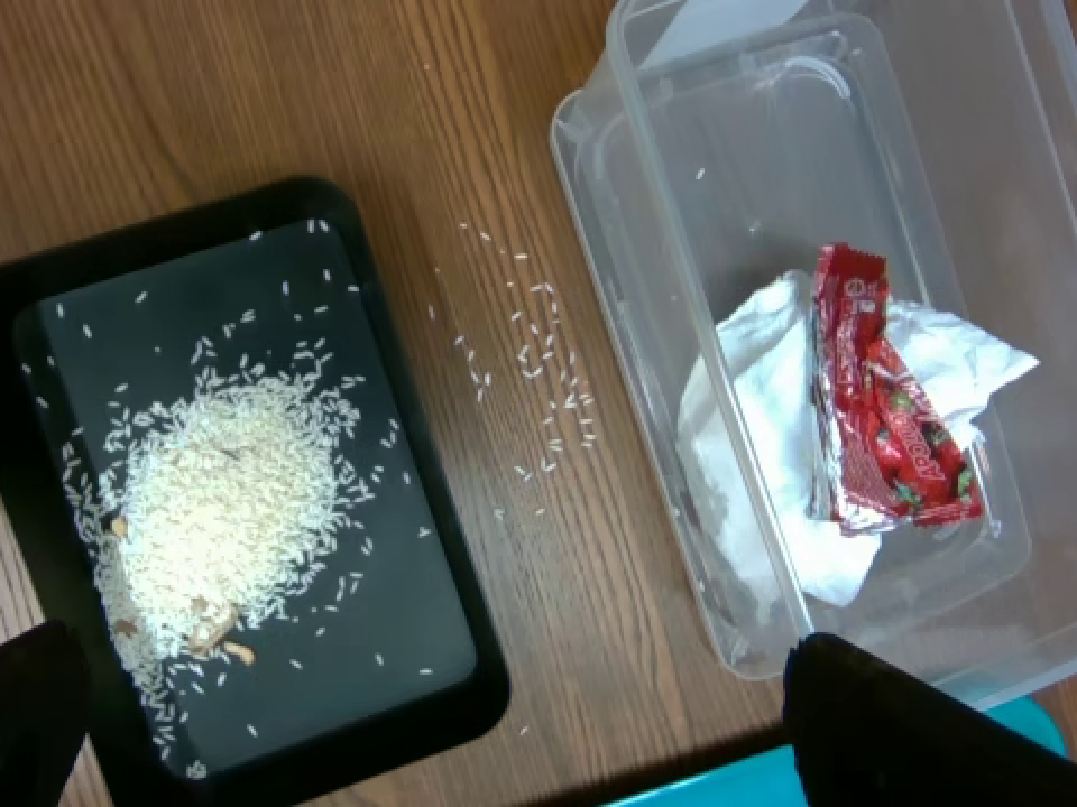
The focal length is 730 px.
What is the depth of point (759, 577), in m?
0.365
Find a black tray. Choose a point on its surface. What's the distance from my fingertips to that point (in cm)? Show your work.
Where the fingertips would meet: pixel (435, 664), depth ≈ 9.5 cm
Black tray: pixel (353, 716), depth ≈ 36.9 cm
Forward = object depth − fingertip depth = 36.9 − 9.5 = 27.4 cm
Right of the fingertips ≈ -4.5 cm
Down from the fingertips ≈ 12.4 cm
Total distance = √(forward² + right² + down²) = √(27.4² + (-4.5)² + 12.4²) = 30.4 cm
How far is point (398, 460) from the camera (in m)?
0.368
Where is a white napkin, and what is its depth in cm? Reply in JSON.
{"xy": [961, 362], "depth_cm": 34.3}
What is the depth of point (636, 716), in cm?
38.8
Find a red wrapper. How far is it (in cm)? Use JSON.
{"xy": [891, 474], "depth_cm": 33.1}
